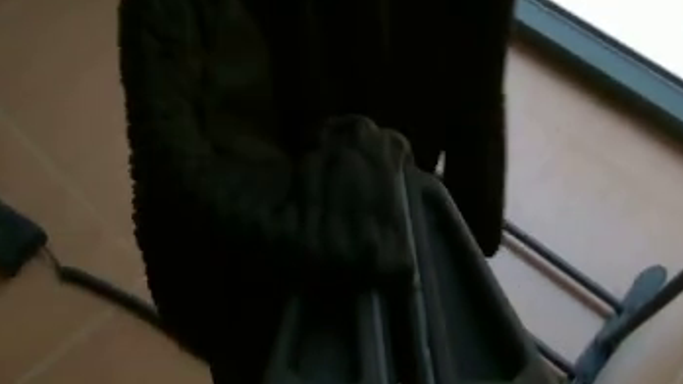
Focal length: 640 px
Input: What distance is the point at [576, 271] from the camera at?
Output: The camera sees the point at [576, 271] at a depth of 120.1 cm.
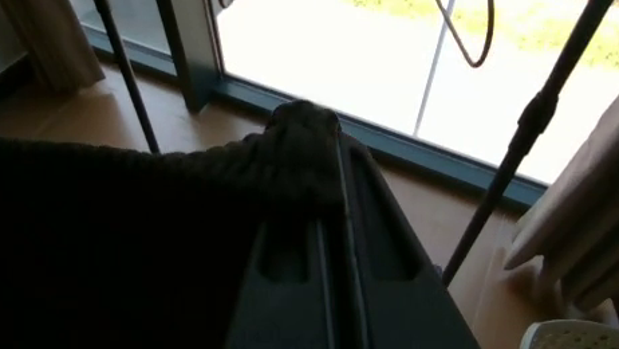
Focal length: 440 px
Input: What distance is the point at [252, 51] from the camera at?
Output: The camera sees the point at [252, 51] at a depth of 155.0 cm.
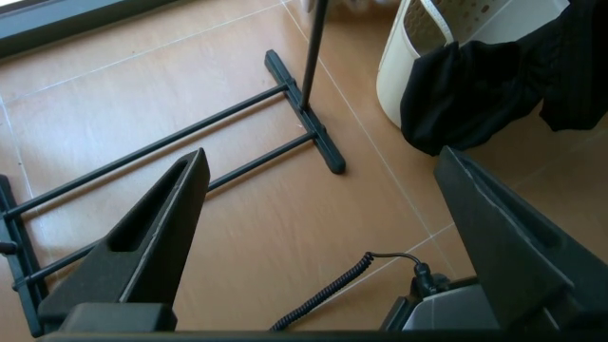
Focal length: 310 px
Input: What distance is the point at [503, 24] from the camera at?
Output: The camera sees the point at [503, 24] at a depth of 80.0 cm.
